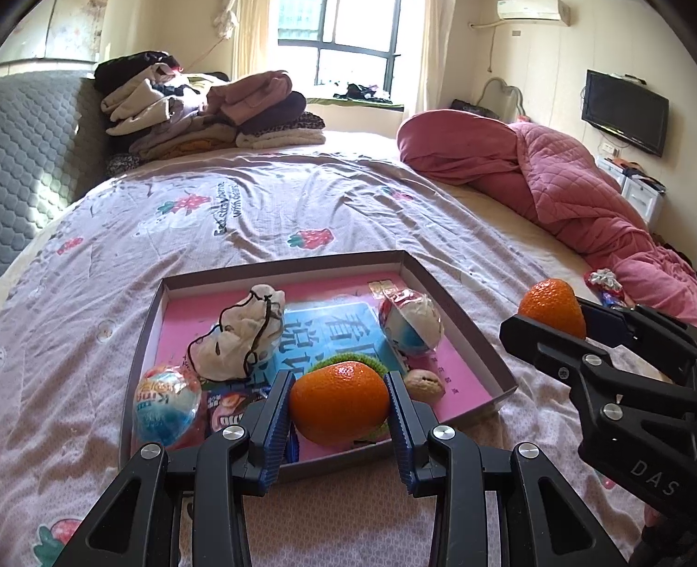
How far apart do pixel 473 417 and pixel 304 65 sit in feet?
11.835

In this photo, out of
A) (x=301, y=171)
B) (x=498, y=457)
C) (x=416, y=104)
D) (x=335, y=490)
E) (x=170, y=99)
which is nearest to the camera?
(x=498, y=457)

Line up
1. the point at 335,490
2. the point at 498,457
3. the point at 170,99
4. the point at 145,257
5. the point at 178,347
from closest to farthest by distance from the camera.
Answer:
the point at 498,457, the point at 335,490, the point at 178,347, the point at 145,257, the point at 170,99

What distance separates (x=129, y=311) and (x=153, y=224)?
9.54 inches

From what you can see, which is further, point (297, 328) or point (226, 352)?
point (297, 328)

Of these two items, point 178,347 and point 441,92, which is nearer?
point 178,347

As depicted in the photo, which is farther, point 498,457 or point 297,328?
point 297,328

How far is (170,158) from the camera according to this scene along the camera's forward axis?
0.949 m

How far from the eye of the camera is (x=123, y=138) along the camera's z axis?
821 mm

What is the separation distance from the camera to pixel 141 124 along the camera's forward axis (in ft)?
2.598

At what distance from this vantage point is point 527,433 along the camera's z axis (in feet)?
0.610

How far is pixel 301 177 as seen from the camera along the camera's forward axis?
64.9 cm

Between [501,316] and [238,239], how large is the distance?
1.234 ft

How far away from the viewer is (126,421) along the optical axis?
14.1 cm

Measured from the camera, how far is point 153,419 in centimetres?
13.3

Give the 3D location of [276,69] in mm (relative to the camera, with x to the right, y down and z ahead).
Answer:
(-298, -922, 946)

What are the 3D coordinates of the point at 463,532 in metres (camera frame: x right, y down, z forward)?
(0.025, 0.052, 0.040)

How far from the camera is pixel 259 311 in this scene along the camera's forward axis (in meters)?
0.191

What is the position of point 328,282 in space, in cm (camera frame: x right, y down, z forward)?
(-2.4, -0.1, 33.9)

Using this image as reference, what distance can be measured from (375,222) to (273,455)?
45.0 centimetres

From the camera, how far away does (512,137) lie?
721 mm

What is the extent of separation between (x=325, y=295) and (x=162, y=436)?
225mm
